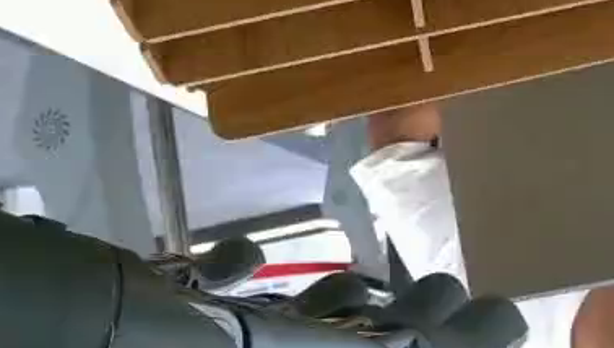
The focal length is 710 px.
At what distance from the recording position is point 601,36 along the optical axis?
28.1 cm

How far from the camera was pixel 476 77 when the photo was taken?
0.287 metres

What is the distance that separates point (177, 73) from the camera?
0.272 meters

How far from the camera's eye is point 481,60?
28.8 cm
